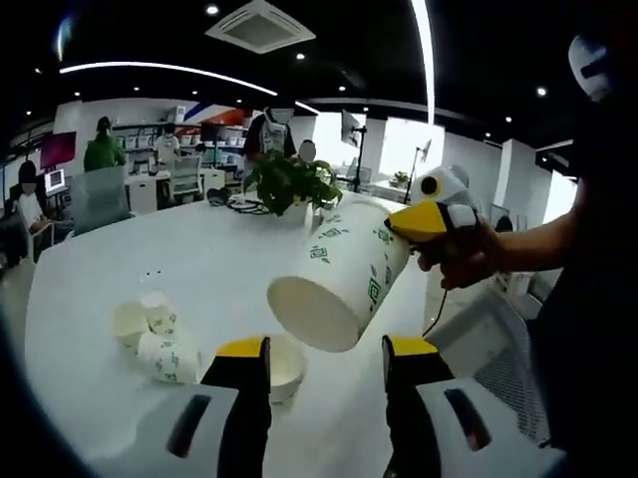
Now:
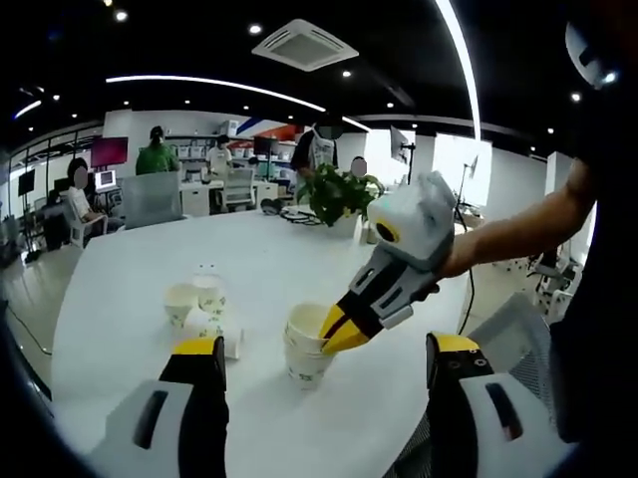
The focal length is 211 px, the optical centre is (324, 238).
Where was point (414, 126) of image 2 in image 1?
[365, 110]
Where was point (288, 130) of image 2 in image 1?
[236, 115]
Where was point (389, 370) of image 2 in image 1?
[360, 375]
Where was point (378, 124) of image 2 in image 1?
[329, 108]
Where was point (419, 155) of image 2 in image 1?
[369, 139]
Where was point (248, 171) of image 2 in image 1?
[195, 159]
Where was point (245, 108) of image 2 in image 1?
[194, 93]
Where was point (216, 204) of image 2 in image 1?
[164, 196]
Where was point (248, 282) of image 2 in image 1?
[198, 288]
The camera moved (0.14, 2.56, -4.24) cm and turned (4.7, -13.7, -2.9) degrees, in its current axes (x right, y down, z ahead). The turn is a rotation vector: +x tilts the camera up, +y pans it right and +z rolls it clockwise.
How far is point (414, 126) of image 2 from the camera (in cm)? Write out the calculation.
In image 1: (365, 110)
Lens distortion: too large to triangulate
Depth by eye ≈ 492.4 cm
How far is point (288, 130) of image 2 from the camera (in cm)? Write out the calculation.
In image 1: (236, 115)
Lens distortion: too large to triangulate
Depth by eye ≈ 595.4 cm
